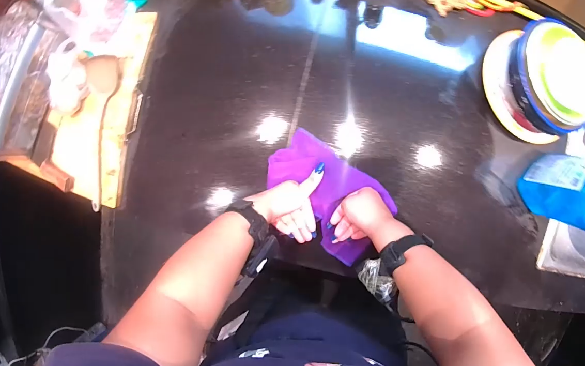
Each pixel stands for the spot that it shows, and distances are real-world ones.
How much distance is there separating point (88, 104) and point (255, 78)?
1.189 ft

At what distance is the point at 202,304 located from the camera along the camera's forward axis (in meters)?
0.306

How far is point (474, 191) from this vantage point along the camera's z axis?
19.05 inches

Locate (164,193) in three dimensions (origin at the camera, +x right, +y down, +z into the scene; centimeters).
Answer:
(-24.8, 1.9, 58.1)

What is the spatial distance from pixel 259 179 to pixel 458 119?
36.4 centimetres

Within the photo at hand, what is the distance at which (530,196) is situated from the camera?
434 mm

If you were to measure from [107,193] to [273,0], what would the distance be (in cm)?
52.6

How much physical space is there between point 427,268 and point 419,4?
452 mm

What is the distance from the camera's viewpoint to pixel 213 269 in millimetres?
326

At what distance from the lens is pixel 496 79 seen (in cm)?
42.4

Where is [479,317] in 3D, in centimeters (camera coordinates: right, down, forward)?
(19.3, 14.1, 26.9)

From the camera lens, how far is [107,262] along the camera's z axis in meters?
1.452

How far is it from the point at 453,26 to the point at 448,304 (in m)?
0.482

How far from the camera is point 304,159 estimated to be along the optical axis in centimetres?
49.9

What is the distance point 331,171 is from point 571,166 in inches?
15.06

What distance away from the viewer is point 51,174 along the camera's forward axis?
560 millimetres

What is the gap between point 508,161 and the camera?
18.46 inches

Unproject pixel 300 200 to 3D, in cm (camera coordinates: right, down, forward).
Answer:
(1.2, 2.6, 47.5)
